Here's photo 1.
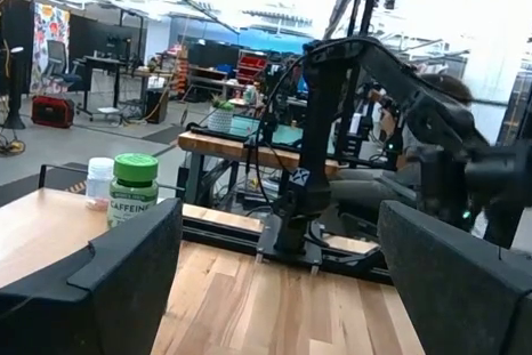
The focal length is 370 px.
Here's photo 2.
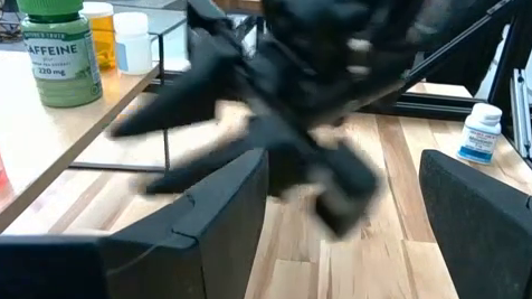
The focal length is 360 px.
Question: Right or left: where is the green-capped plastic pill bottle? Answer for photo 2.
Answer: left

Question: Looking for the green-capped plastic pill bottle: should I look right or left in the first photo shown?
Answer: left

